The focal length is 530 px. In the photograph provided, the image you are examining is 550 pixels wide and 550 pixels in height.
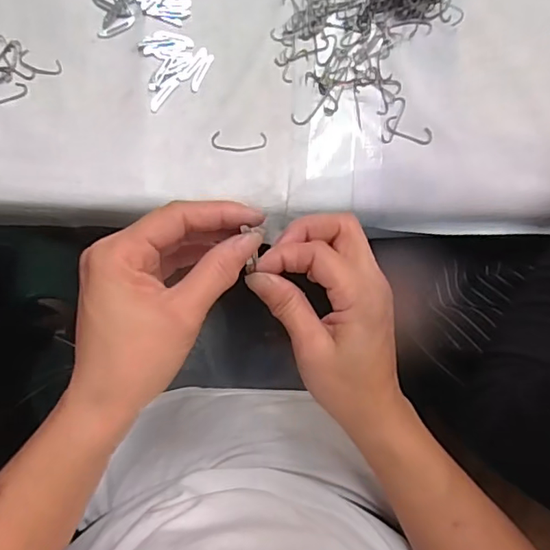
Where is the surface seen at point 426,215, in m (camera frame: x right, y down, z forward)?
(0.139, -0.053, 0.488)

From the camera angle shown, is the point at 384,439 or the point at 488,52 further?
the point at 488,52

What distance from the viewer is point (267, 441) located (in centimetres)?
37.1

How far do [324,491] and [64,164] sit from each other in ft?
1.120

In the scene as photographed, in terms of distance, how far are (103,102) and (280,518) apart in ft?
1.217

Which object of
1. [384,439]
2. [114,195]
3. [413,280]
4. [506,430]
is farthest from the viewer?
[413,280]

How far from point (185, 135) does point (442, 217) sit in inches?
9.64

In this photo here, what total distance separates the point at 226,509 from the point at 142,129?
0.325m

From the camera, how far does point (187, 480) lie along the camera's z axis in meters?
0.336

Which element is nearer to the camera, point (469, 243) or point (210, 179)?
point (210, 179)

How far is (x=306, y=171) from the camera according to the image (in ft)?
1.561

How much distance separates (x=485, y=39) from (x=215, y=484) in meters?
0.450

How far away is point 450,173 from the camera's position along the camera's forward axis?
0.490m

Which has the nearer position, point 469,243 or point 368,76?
point 368,76

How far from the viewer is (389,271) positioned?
0.546 m

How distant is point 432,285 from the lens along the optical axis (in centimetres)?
53.6

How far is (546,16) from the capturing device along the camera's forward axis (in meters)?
0.500

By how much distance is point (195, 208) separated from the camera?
0.252 metres

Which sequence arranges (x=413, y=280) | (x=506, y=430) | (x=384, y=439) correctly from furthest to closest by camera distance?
(x=413, y=280) → (x=506, y=430) → (x=384, y=439)

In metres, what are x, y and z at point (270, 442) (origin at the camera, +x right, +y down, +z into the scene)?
(-0.003, 0.121, 0.371)

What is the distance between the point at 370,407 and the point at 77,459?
0.495 feet

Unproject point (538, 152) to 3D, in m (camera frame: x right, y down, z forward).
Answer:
(0.242, -0.111, 0.495)

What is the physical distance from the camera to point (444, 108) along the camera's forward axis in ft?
1.609
